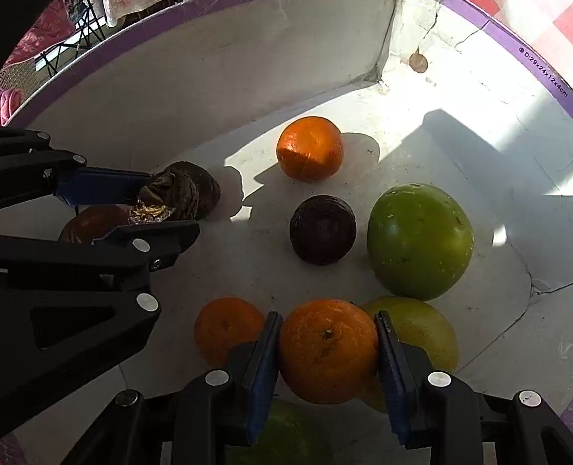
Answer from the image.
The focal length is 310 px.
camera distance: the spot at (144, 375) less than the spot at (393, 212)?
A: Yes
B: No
B: No
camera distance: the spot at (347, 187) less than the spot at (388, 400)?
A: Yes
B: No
B: No
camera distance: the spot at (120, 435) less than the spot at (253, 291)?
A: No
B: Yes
B: Yes
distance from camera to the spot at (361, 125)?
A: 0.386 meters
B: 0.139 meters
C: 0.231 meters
C: 0.231 meters
